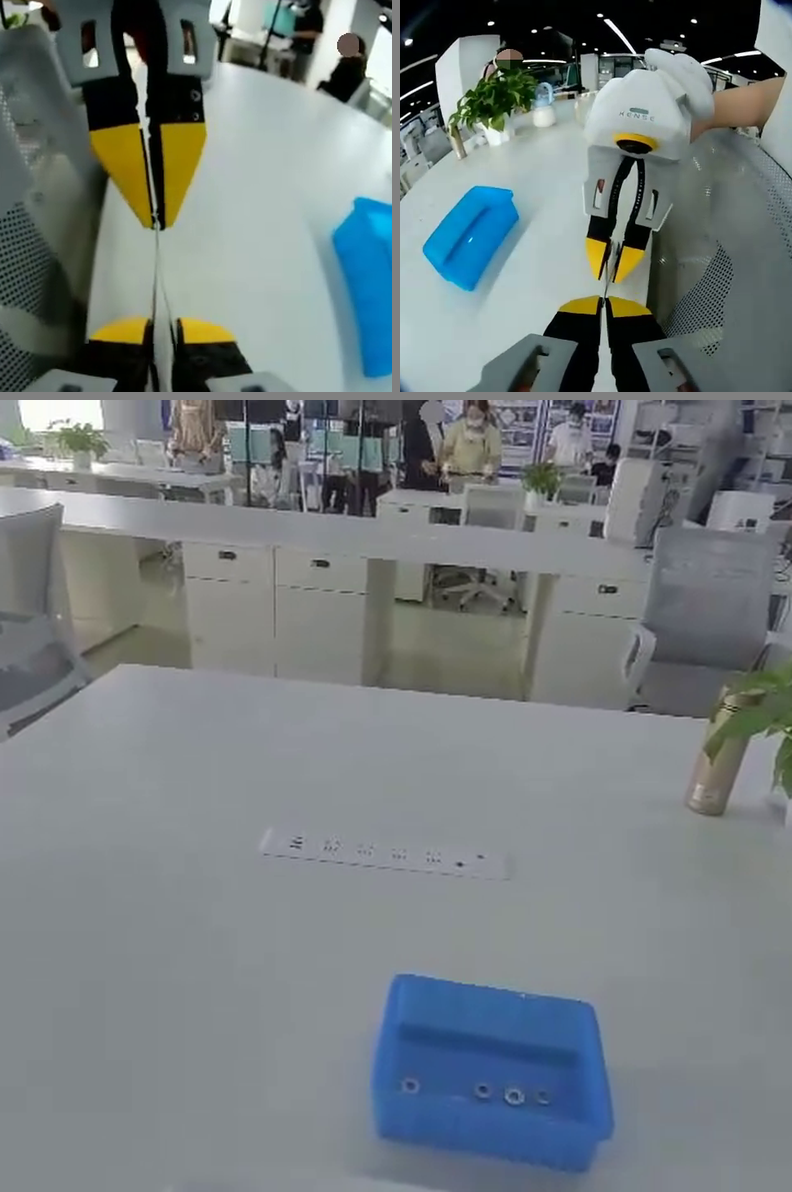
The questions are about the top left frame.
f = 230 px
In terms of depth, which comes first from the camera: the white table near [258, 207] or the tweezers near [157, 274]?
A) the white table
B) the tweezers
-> B
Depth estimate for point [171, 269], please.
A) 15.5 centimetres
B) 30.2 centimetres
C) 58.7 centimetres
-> A
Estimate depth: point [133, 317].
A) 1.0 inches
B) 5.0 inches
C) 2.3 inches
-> B
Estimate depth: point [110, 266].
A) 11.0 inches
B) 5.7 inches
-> B
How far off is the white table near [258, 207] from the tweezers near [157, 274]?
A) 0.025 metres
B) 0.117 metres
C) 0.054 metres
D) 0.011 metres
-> B
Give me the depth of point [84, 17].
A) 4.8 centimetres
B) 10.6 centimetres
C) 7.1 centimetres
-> C
